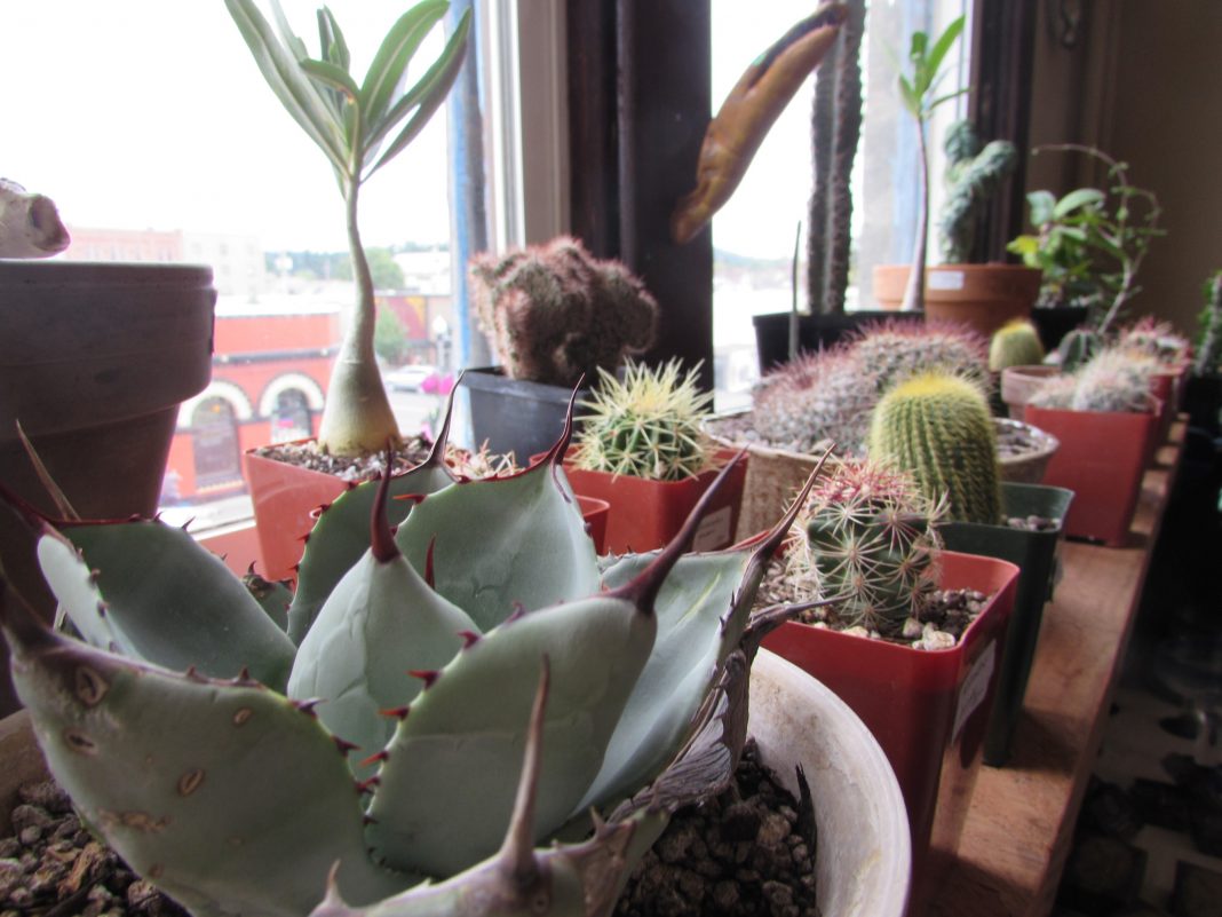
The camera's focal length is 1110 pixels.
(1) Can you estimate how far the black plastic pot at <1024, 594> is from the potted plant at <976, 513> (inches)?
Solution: 2.4
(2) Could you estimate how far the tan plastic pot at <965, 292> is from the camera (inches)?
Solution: 33.6
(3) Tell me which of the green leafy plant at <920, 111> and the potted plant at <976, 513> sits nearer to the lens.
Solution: potted plant
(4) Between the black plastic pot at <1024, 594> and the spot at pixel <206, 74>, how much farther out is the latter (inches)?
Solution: 2.7
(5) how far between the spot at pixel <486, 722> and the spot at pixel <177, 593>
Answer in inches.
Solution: 2.9
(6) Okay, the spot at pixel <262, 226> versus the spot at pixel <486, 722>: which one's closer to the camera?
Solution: spot at pixel <486, 722>
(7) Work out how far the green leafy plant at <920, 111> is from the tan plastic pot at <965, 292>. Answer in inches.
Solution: 5.5
